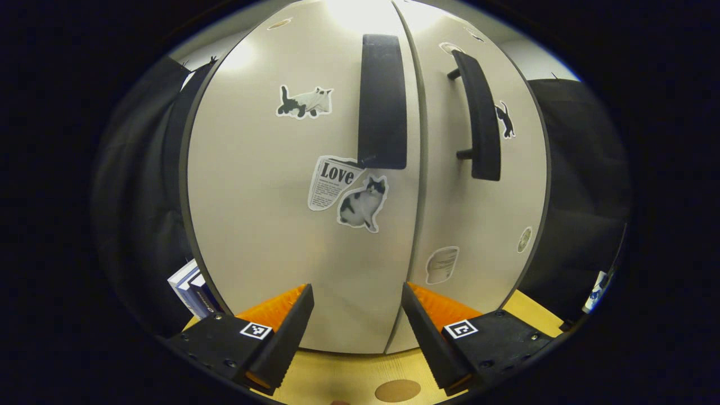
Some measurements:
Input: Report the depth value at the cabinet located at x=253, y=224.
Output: About 152 millimeters.
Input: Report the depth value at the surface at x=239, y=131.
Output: Its depth is about 130 millimeters.
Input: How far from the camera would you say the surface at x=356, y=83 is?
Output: Approximately 133 millimeters.
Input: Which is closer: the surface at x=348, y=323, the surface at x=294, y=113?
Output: The closer one is the surface at x=294, y=113.
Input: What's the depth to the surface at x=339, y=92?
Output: Roughly 134 millimeters.
